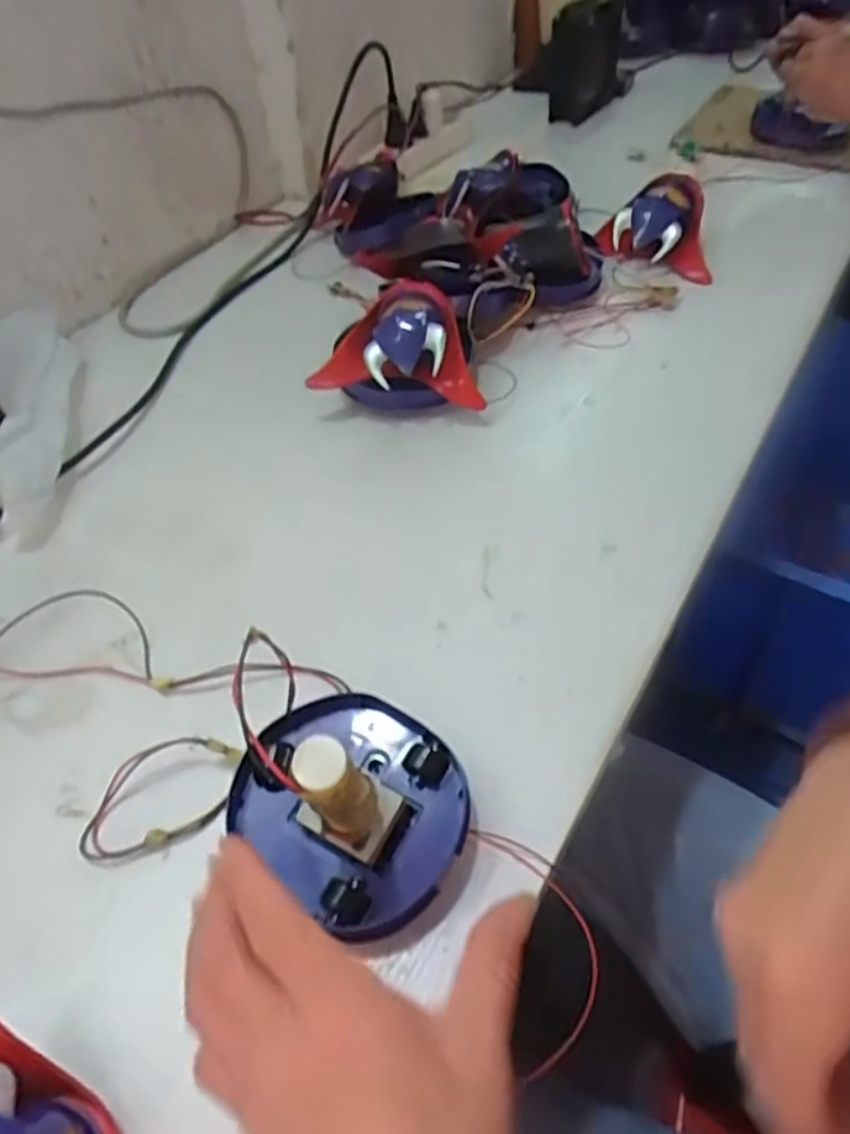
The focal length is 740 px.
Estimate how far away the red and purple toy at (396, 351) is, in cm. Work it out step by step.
Edge pixels: (306, 385), (478, 385)
True span ≈ 13.3 cm
Apparent span = 478 - 306 = 172 px
Depth = focal length · true span / apparent span = 740 · 13.3 / 172 = 57.2 cm
